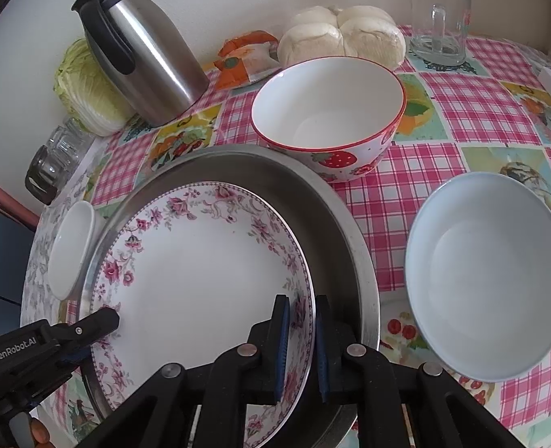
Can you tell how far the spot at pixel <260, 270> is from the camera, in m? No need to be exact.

Its depth is about 0.15 m.

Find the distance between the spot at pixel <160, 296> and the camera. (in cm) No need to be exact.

About 17 cm.

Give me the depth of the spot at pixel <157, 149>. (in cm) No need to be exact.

31 cm from the camera.

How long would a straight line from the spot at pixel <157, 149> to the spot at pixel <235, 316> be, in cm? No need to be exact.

Roughly 27 cm.

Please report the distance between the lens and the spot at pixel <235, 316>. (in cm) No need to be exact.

About 14 cm.

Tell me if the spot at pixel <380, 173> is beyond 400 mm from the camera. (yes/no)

No.

